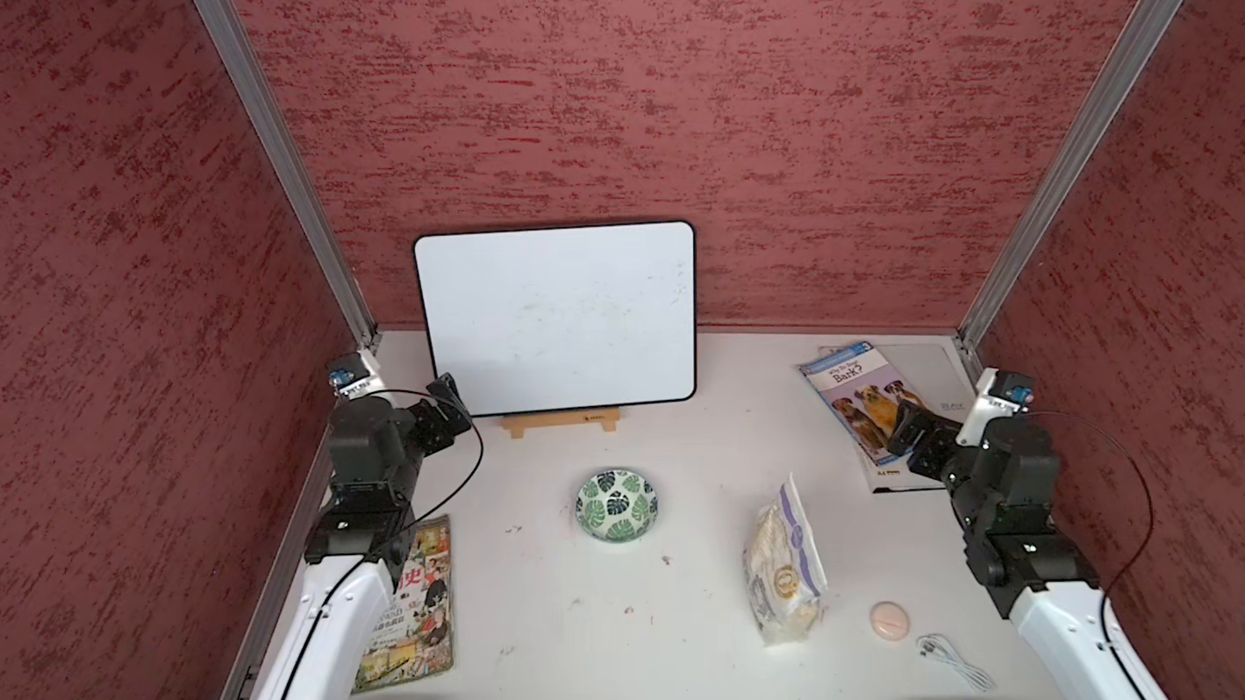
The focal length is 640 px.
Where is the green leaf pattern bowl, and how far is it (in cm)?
(612, 504), 98.0 cm
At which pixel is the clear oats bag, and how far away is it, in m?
(787, 581), 0.767 m
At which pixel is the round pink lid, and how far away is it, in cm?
(890, 619), 87.1 cm
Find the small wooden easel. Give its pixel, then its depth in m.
(608, 418), 1.058 m
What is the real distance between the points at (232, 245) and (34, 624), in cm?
50.0
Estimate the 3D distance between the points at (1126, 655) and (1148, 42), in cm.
80.6
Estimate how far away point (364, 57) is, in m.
0.877
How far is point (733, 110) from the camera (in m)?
0.929
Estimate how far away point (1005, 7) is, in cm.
82.6
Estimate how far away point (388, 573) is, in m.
0.559
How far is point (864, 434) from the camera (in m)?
1.044
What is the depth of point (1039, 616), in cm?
52.5
